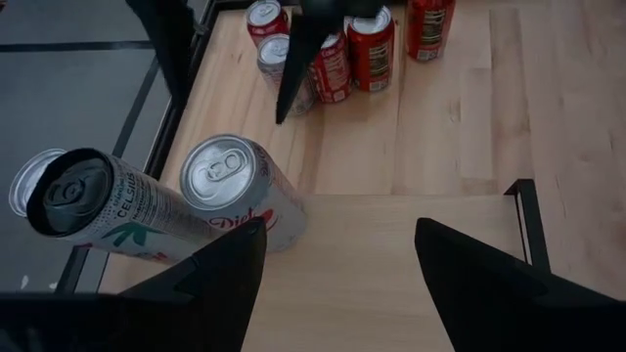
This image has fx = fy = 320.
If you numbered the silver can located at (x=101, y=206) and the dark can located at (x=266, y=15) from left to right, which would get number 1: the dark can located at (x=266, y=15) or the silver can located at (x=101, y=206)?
The silver can.
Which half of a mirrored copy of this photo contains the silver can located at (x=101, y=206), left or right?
Right.
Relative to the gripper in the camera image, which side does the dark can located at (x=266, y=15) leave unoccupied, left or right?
Right.
